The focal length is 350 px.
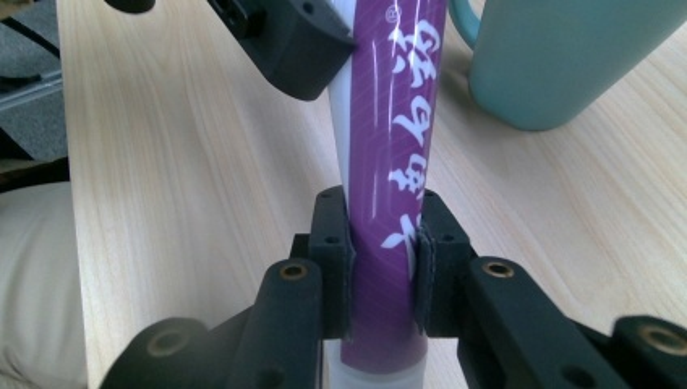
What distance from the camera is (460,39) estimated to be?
247 millimetres

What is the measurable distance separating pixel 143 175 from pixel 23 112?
4.821 ft

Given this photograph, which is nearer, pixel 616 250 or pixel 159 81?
pixel 616 250

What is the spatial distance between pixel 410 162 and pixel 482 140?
0.499 ft

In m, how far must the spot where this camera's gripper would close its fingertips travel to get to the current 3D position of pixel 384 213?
0.03

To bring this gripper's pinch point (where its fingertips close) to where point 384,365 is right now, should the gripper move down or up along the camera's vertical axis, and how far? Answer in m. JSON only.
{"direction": "down", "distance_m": 0.037}

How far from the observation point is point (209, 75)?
247 mm

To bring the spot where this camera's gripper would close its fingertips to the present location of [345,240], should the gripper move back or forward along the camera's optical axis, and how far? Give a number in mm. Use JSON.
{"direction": "back", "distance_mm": 35}

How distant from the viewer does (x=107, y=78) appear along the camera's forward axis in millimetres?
252

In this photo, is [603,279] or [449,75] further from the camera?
[449,75]

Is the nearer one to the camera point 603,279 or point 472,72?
point 603,279

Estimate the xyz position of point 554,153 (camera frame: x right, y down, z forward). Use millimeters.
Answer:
(124, -24, 205)

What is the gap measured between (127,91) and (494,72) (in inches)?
9.47

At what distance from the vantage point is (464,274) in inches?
2.89

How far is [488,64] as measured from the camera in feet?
0.64

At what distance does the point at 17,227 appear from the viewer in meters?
0.29

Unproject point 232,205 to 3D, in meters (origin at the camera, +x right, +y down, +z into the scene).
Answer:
(-0.063, 0.006, 0.202)

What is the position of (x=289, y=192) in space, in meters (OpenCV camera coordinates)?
(-0.031, -0.001, 0.204)

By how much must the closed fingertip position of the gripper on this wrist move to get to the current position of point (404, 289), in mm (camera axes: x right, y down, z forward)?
(6, 16, -29)

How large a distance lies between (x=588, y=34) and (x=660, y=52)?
0.15 metres

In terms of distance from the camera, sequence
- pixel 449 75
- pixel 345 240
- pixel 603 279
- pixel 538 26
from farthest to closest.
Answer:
pixel 449 75, pixel 603 279, pixel 538 26, pixel 345 240

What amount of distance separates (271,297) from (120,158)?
8.20 inches

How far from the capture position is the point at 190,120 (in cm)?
23.0

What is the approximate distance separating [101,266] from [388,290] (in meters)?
0.18

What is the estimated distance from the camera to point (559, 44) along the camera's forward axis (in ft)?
0.50

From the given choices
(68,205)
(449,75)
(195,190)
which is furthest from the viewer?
(68,205)

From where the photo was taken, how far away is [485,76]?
20.3 centimetres
